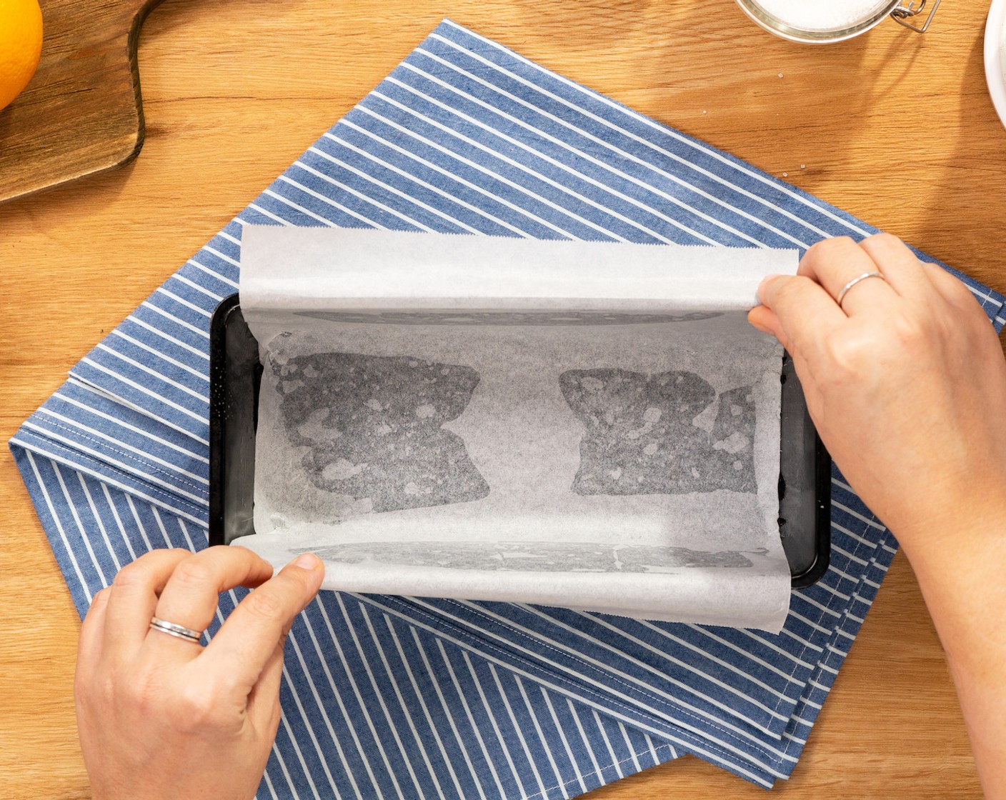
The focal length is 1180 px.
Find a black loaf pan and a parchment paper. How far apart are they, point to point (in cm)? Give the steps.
Black loaf pan: at (244, 416), depth ≈ 57.3 cm
Parchment paper: at (521, 420), depth ≈ 59.4 cm
Gap in the image plane ≈ 13.5 cm
Depth gap = 59.4 - 57.3 = 2.1 cm
Total distance = √(gap in the image plane² + depth gap²) = √(13.5² + 2.1²) = 13.7 cm
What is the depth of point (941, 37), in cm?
59.5
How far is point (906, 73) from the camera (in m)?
0.60
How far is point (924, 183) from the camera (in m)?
0.60
